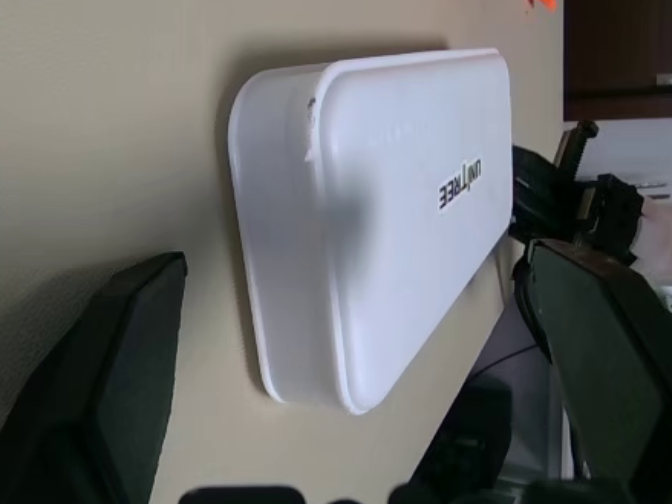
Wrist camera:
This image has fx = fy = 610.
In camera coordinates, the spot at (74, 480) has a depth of 76 millimetres.
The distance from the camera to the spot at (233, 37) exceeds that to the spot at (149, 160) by 23 millimetres.
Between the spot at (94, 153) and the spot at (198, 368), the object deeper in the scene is the spot at (198, 368).
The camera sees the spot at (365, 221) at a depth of 151 millimetres.
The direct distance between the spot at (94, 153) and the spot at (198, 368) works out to 59 millimetres.
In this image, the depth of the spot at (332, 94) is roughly 135 millimetres.
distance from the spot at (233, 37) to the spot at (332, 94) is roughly 33 millimetres
